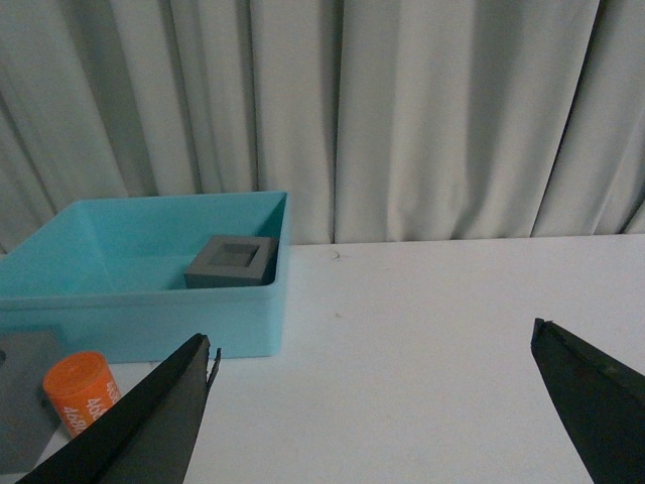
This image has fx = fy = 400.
Input: Coming at the round-recess cube at (20, 394) from the side nearest the gripper: is that from the right or left in the image?
Output: Right
Input: Would the orange cylinder at (80, 391) be cut away before the middle if you cropped the photo bit by bit from its right side?
Output: No
